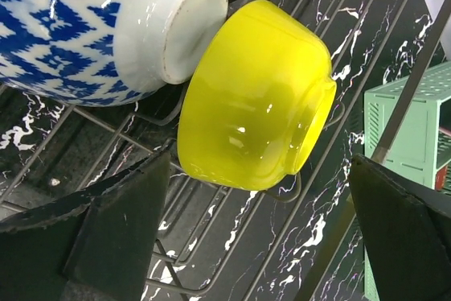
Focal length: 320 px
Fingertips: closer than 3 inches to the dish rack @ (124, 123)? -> No.
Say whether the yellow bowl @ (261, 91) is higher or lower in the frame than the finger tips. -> Higher.
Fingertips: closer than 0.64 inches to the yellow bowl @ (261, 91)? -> No.
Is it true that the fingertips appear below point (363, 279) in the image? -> No.
